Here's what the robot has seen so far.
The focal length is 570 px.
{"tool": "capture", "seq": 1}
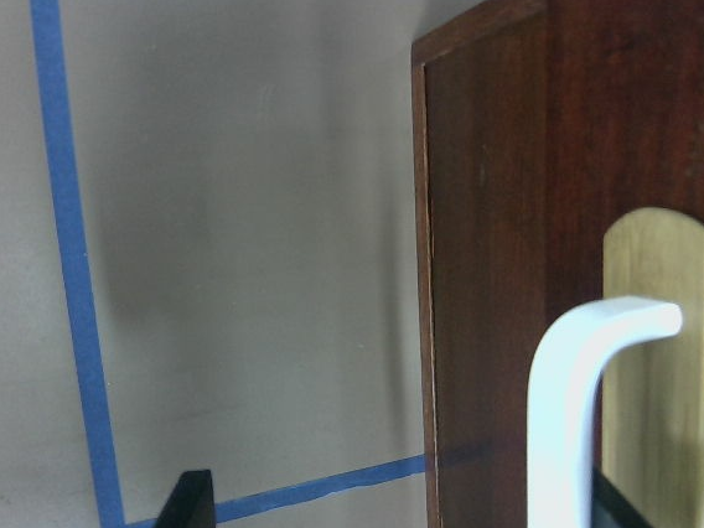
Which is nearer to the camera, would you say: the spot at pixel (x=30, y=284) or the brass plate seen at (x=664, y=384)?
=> The brass plate seen at (x=664, y=384), it seems.
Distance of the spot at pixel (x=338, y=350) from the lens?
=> It's 27.7cm away.
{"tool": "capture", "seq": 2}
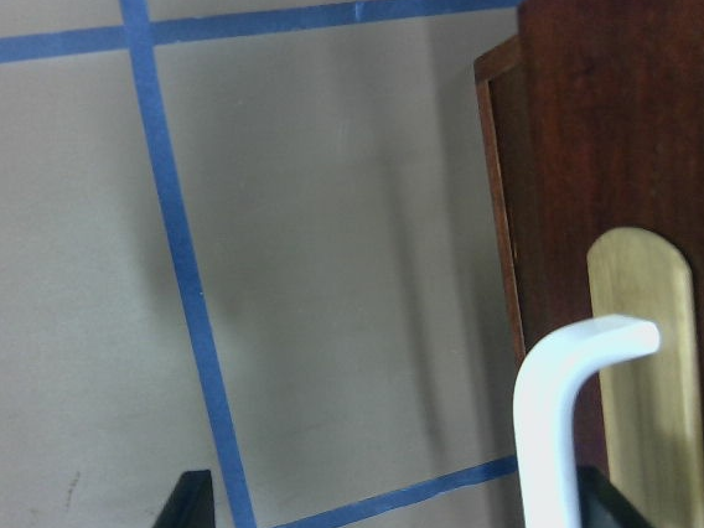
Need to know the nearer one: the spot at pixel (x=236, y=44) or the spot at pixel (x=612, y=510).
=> Going with the spot at pixel (x=612, y=510).
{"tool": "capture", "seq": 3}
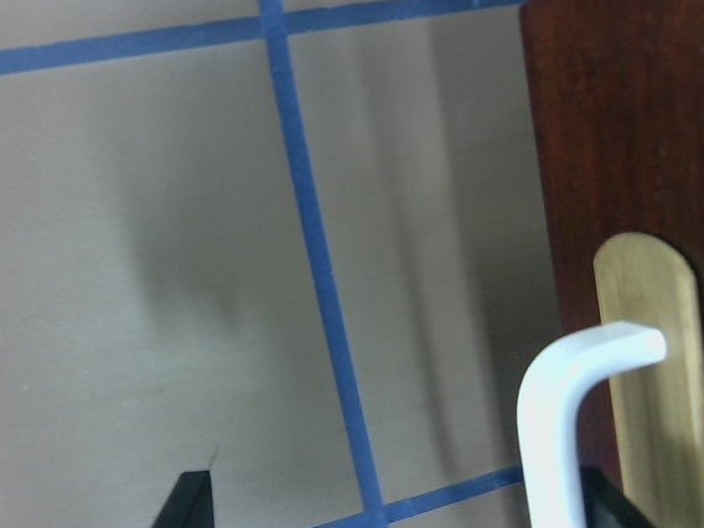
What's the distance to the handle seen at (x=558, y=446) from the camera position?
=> I'd say 13.7cm.
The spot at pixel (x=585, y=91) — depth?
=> 16.2cm.
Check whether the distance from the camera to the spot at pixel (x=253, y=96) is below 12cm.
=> no
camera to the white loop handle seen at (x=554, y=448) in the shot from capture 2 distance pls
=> Roughly 13.7cm.
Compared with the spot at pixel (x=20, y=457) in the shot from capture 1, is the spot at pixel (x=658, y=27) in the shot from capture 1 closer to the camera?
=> yes
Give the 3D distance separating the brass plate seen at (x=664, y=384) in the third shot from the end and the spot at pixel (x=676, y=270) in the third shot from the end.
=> Somewhere around 2.8cm.
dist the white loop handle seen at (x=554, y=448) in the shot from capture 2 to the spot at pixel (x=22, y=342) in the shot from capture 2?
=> It comes to 21.7cm.
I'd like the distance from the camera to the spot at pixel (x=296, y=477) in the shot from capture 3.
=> 27.4cm from the camera.
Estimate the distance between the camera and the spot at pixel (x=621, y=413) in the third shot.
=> 16.0cm or so.
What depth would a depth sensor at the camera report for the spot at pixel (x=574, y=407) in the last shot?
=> It's roughly 14.0cm from the lens.
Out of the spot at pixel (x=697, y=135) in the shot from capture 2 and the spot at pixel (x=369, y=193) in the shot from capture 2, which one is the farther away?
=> It's the spot at pixel (x=369, y=193) in the shot from capture 2.
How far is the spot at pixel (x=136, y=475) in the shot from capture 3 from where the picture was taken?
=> The depth is 25.7cm.
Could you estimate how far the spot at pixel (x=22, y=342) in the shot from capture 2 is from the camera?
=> It's 24.3cm away.
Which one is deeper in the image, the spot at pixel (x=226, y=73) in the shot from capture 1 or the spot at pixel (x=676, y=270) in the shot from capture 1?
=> Looks like the spot at pixel (x=226, y=73) in the shot from capture 1.
